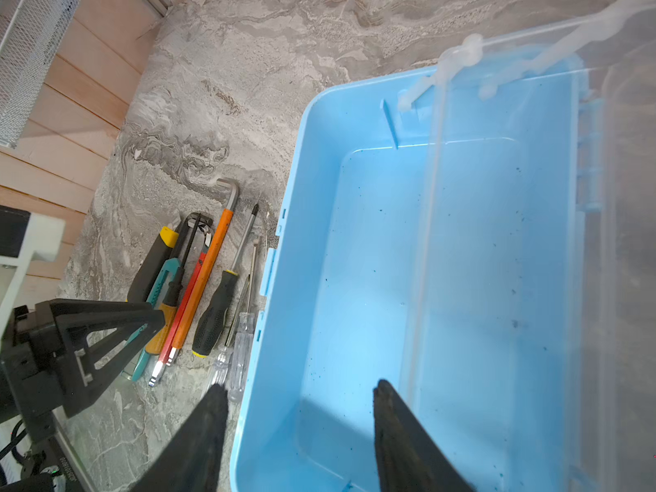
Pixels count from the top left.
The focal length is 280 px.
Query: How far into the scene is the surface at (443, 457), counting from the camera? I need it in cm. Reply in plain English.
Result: 6.9 cm or so.
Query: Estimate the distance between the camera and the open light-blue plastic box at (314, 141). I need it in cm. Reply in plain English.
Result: The depth is 21.3 cm.
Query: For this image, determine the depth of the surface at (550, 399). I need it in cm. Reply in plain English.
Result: Close to 17.6 cm.
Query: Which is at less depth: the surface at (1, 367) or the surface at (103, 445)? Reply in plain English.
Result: That would be the surface at (1, 367).
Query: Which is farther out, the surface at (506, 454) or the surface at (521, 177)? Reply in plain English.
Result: The farther one is the surface at (521, 177).
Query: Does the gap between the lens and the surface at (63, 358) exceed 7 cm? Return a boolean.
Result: True
